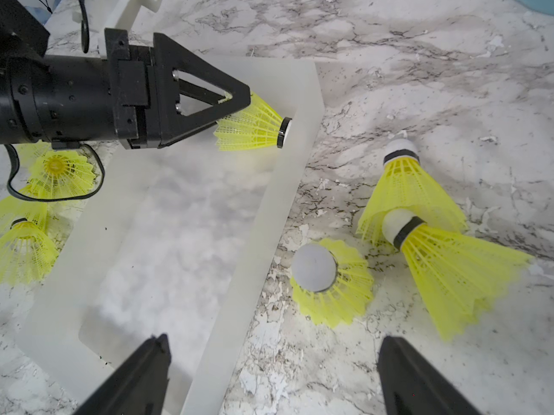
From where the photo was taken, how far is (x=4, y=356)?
0.302 meters

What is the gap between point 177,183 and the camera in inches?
11.93

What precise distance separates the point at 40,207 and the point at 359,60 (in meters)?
0.392

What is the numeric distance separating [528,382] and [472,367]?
2.8cm

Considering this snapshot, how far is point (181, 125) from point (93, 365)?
223 millimetres

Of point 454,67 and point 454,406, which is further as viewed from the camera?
point 454,67

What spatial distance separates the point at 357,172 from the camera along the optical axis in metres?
0.249

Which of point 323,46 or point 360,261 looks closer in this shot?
point 360,261

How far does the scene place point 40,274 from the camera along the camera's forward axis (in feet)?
1.030

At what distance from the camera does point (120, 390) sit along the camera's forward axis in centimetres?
7.1

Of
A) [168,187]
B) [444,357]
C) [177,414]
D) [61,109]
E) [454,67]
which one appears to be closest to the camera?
[61,109]

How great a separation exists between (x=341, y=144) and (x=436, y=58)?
113mm

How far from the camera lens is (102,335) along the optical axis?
272 mm

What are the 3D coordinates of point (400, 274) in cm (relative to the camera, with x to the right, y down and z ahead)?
(9.0, 4.5, 21.5)

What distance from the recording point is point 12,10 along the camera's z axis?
13.9 centimetres

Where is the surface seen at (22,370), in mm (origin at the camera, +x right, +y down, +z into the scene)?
(-261, 155, 289)

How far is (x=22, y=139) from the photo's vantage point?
0.171 metres
